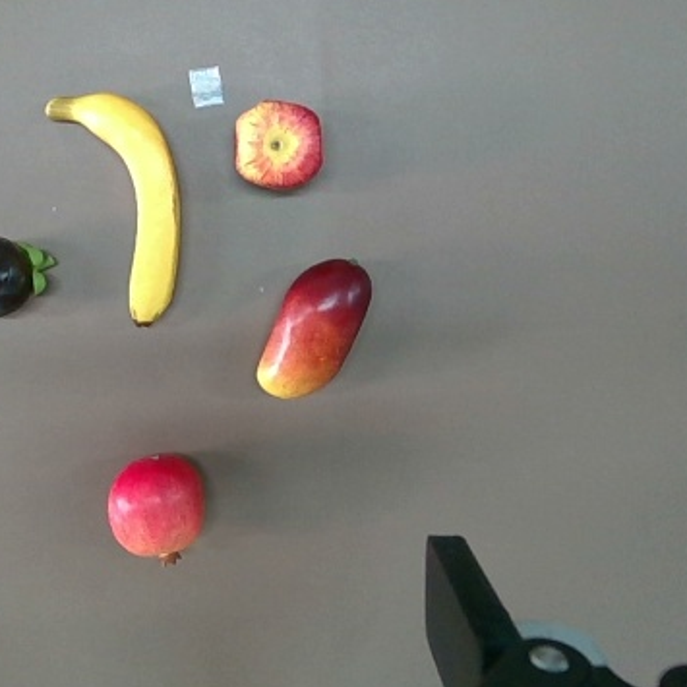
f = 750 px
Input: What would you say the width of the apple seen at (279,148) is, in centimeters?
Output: Approximately 6.2 cm.
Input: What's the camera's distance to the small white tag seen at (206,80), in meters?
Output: Approximately 0.594 m.
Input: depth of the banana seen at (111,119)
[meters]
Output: Approximately 0.570 m.
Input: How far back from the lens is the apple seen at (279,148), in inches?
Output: Approximately 21.5 in.
